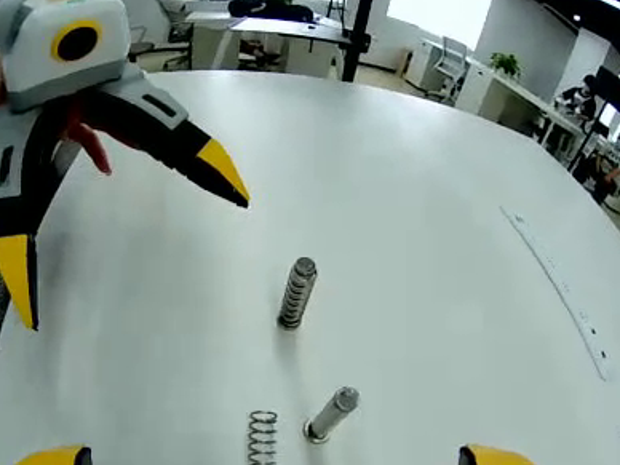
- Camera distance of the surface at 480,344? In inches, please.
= 9.8
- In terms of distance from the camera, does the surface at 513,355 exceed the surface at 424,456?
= Yes
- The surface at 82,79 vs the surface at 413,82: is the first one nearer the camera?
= Yes
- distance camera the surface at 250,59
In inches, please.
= 125.0
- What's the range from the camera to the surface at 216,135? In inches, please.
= 16.3
